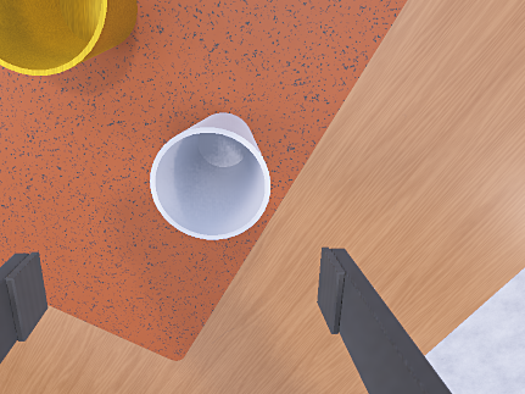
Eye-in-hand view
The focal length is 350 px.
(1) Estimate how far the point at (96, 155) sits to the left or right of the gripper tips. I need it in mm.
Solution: That's 93 mm left.
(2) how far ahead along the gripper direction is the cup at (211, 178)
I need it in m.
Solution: 0.164 m in the pointing direction.
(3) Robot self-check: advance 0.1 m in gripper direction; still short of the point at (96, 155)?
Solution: yes
